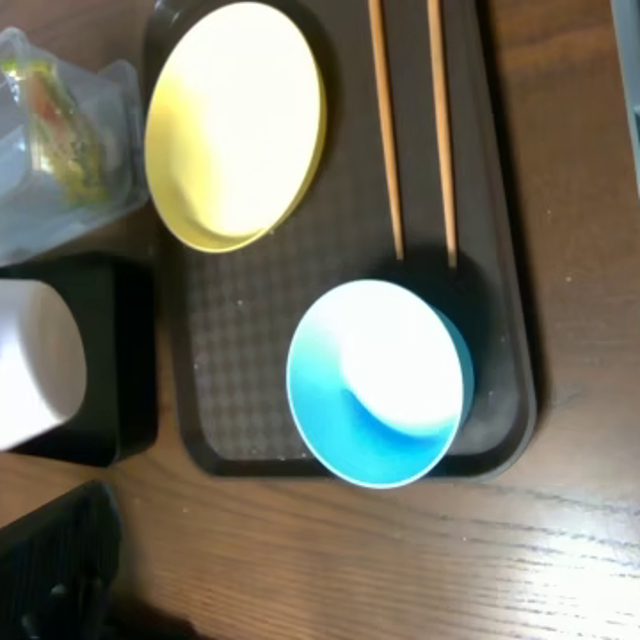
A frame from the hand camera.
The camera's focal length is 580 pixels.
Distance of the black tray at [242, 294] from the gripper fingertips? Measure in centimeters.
37.3 cm in a straight line.

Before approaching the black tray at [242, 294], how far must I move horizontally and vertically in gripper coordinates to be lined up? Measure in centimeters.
Shift 10.7 cm to the left and 9.9 cm down.

